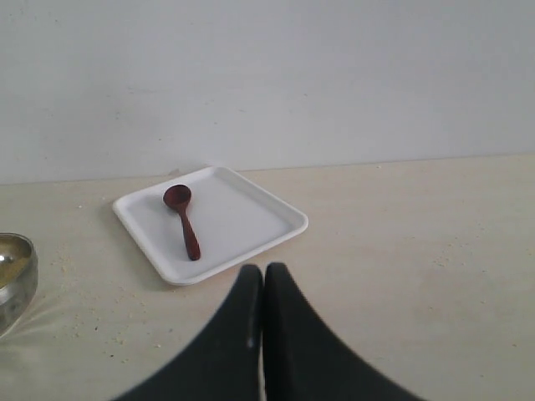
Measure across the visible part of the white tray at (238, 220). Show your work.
Real size ~ 19.5 cm
Opposite edges: (141, 248), (265, 190)
Size in the image = sqrt((265 - 141)**2 + (248 - 190)**2) = 137 px
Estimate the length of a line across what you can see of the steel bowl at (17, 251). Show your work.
Real size ~ 8.8 cm
Opposite edges: (19, 235), (19, 317)
Size in the image = 317 - 235 = 82 px
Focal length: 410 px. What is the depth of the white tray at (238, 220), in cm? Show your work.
Depth = focal length * real size / size in the image = 410 * 19.5 / 137 = 58.4 cm
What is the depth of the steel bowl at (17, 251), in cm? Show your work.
Depth = focal length * real size / size in the image = 410 * 8.8 / 82 = 44.0 cm
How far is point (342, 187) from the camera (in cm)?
61.7
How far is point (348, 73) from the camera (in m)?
0.62
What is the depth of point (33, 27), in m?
0.60
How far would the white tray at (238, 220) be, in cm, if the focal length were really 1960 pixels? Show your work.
Depth = focal length * real size / size in the image = 1960 * 19.5 / 137 = 279.0 cm
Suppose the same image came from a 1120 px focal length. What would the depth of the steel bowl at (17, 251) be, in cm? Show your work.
Depth = focal length * real size / size in the image = 1120 * 8.8 / 82 = 120.2 cm
